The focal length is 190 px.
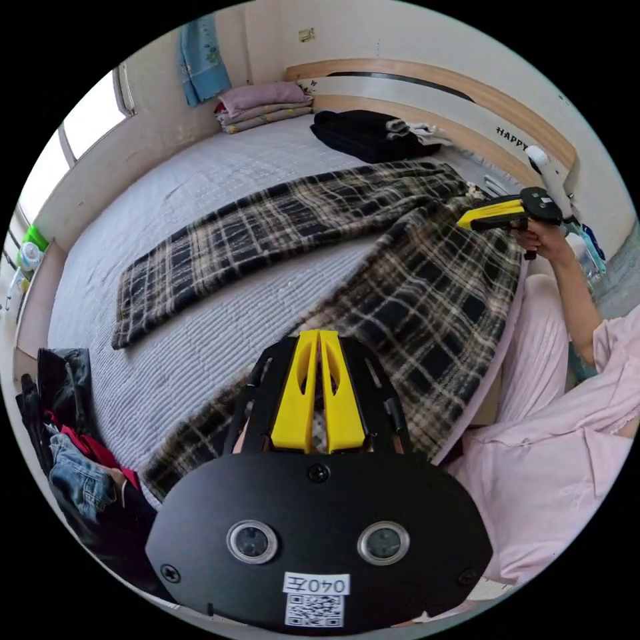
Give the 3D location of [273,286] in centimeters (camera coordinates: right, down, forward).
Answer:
(-8.1, -6.1, 28.2)

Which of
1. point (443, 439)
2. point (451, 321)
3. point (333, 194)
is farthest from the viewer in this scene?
point (333, 194)

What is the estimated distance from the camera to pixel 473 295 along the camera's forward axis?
0.27 metres

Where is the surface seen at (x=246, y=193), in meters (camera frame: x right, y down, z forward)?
(-0.212, -0.356, 0.405)

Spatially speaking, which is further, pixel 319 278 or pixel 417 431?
pixel 319 278

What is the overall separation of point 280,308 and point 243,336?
2.61 inches

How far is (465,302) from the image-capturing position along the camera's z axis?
0.26 metres

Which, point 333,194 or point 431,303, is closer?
point 431,303

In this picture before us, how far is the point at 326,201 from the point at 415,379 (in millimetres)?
379

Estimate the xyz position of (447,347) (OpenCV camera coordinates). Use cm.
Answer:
(17.6, 3.2, 23.4)

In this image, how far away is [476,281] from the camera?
0.28m

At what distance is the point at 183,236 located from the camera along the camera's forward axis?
33.7 cm

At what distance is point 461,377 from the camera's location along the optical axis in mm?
217

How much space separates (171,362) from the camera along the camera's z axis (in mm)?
235

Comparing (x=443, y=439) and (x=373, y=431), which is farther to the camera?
(x=443, y=439)

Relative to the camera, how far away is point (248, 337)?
249 mm

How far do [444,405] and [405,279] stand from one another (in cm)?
19.2

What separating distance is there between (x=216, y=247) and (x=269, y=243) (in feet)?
0.37

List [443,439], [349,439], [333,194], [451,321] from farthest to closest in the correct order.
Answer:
[333,194], [451,321], [443,439], [349,439]

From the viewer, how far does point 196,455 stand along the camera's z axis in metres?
0.17

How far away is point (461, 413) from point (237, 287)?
383mm

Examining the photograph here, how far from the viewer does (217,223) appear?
1.136ft

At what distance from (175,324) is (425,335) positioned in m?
0.40
